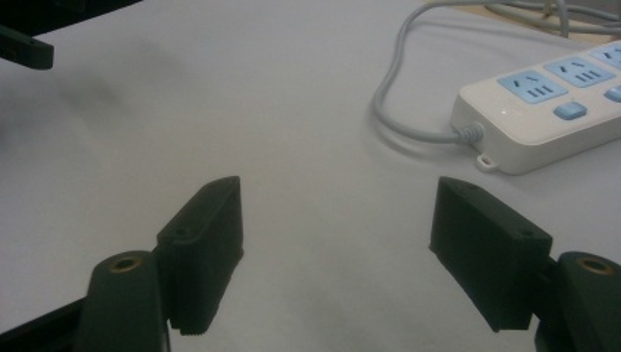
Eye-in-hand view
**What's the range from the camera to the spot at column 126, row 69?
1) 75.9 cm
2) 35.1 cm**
2

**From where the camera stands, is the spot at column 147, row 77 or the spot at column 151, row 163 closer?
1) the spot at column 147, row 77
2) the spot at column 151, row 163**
2

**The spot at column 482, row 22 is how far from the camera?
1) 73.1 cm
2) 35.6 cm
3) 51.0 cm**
2

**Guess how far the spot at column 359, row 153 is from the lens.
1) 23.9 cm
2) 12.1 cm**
1

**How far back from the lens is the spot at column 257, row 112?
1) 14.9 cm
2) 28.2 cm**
2

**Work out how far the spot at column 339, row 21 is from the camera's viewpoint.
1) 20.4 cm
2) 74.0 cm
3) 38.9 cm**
3

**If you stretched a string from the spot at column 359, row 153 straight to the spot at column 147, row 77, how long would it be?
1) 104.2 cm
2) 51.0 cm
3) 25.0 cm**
3

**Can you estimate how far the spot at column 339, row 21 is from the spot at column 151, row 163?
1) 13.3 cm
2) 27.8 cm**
2

